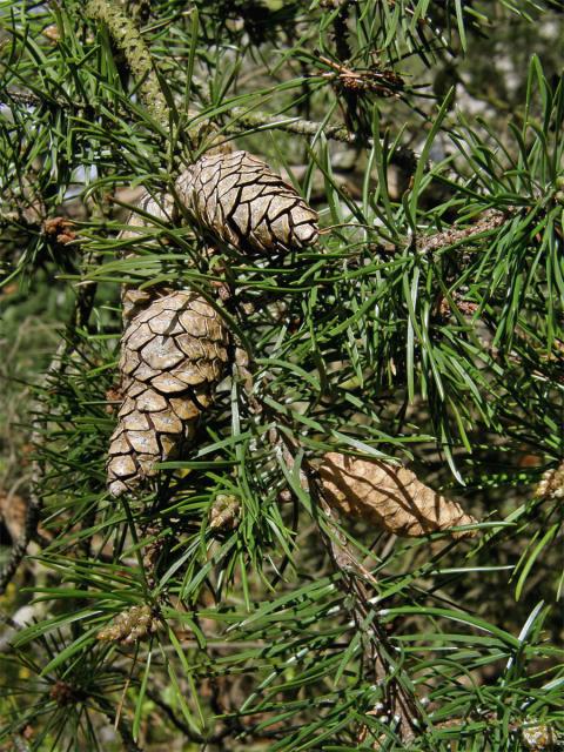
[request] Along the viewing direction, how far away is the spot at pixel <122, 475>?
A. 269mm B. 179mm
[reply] A. 269mm
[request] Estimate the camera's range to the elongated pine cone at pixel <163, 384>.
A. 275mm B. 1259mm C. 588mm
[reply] A. 275mm
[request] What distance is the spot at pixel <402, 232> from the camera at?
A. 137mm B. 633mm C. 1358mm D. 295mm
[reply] D. 295mm
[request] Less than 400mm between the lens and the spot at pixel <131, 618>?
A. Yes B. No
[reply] A. Yes
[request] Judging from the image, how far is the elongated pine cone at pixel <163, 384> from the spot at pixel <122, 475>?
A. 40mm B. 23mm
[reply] B. 23mm
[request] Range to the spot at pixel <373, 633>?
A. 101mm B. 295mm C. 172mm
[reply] B. 295mm
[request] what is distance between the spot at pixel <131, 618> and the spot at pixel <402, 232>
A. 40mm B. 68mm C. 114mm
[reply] C. 114mm
